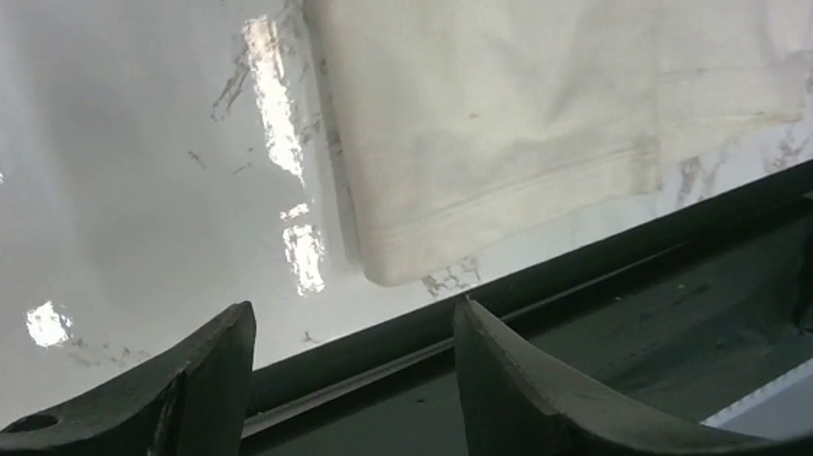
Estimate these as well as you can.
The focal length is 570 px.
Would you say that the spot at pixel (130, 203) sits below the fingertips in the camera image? no
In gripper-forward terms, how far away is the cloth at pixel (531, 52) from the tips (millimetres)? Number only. 107
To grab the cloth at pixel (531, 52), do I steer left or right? right
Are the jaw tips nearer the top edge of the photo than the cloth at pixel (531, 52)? no
